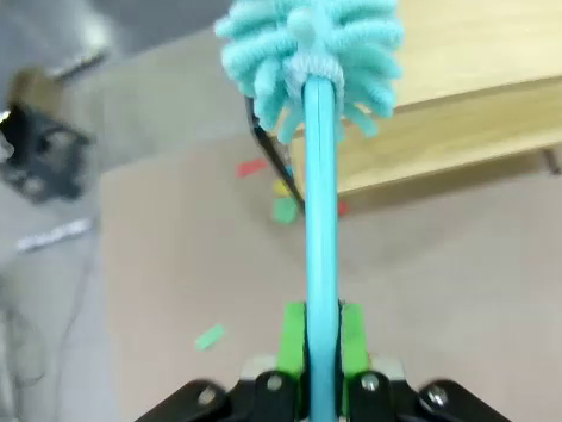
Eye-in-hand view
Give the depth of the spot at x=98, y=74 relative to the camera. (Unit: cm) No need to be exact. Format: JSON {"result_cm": 209}
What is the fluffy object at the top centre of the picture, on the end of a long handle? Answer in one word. Duster
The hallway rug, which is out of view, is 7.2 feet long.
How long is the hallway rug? The hallway rug is 7.2 feet long.
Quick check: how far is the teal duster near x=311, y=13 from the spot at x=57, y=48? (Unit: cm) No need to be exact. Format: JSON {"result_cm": 265}
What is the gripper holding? It is holding a teal duster by its handle.
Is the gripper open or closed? Closed around an object
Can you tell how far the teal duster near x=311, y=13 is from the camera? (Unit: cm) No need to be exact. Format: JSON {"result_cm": 12}
